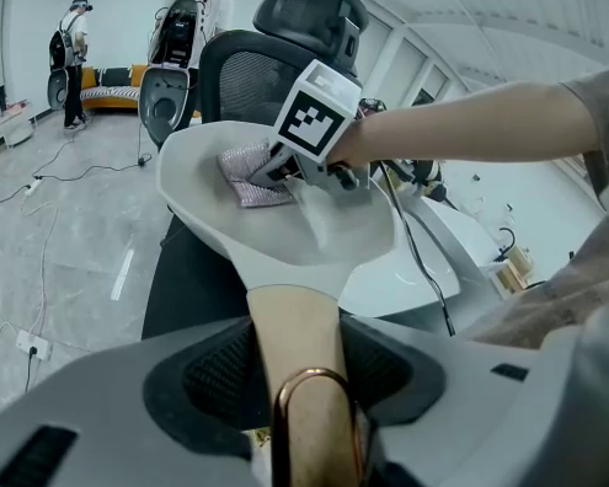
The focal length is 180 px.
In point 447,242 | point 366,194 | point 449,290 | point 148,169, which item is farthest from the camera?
point 148,169

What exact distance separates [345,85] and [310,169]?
0.321 feet

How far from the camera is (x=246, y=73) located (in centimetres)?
25.8

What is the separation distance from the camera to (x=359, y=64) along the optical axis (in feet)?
7.701

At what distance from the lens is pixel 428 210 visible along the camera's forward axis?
0.625m

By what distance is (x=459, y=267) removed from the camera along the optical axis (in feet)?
1.451

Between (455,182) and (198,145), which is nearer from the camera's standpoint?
(198,145)

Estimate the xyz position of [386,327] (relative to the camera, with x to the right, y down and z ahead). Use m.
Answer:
(0.037, 0.038, 0.076)

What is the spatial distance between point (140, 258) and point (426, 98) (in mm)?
5301

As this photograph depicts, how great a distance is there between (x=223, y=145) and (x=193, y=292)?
21.4 cm

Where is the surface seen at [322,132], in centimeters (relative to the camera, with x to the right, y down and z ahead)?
(1.9, -10.7, 15.9)

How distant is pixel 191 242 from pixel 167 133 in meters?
0.541

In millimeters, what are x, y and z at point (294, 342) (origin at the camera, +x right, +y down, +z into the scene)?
(-5, 49, 87)

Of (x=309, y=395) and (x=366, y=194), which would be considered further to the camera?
(x=366, y=194)

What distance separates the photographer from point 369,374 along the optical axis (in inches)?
2.73

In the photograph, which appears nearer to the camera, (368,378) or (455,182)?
(368,378)

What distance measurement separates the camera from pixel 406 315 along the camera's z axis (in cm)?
26.5

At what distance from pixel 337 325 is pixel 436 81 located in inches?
205.36

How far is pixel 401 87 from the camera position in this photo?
2746 mm

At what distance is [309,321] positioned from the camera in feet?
0.311

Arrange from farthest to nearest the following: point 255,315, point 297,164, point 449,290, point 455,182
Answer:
1. point 455,182
2. point 449,290
3. point 297,164
4. point 255,315

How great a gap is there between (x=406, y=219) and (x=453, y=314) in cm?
29.3

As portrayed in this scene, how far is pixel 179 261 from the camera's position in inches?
7.15
